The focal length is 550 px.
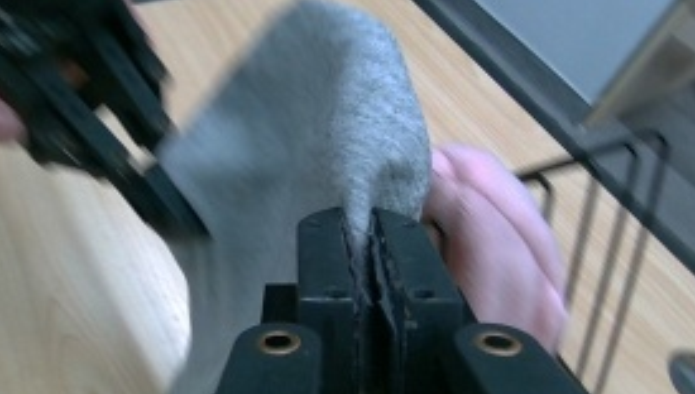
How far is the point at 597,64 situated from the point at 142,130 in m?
1.483

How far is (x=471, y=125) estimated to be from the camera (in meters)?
0.544

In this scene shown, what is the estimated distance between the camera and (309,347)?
6.8 centimetres

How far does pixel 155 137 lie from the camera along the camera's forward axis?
0.739ft

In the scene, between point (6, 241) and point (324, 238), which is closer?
point (324, 238)

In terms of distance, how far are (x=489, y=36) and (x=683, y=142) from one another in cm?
62.7

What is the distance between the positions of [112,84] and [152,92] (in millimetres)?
17

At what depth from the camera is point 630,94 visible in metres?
1.544

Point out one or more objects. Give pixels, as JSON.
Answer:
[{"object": "grey cloth", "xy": [332, 94]}]

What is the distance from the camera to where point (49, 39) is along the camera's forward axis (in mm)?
193

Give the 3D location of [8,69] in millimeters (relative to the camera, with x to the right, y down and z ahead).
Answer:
(-117, -44, 182)

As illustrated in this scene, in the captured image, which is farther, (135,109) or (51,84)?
(135,109)

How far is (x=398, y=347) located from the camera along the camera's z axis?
7.7 cm

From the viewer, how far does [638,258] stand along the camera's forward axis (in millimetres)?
487

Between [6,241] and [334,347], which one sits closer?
[334,347]

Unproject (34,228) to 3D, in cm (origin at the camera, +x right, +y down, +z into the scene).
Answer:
(-21.9, 2.2, 36.8)

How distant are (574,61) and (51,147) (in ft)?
5.092

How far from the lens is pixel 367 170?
0.116 meters
